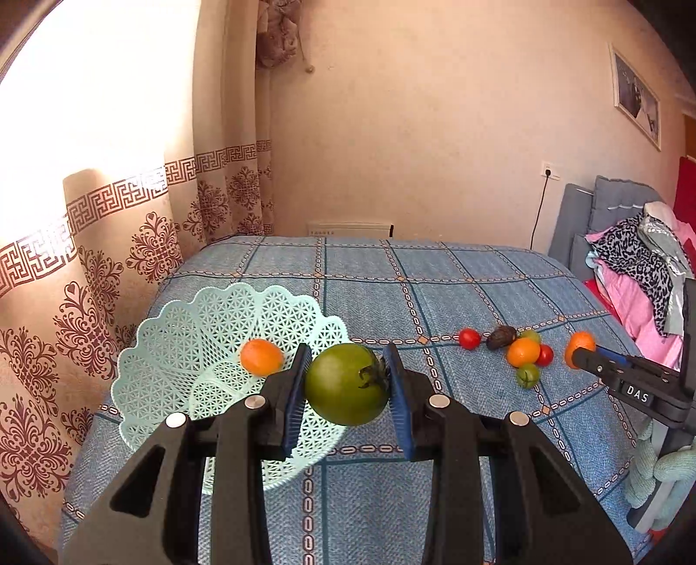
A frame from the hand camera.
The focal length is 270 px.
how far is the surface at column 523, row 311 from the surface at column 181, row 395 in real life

Close to 46.5 cm.

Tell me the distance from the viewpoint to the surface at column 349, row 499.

I'd say 15.1 cm.

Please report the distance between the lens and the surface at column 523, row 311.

Its depth is about 35.1 cm.

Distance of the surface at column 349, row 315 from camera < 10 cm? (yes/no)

No

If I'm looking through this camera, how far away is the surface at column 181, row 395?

Roughly 20.7 cm.

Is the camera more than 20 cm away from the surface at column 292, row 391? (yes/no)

No

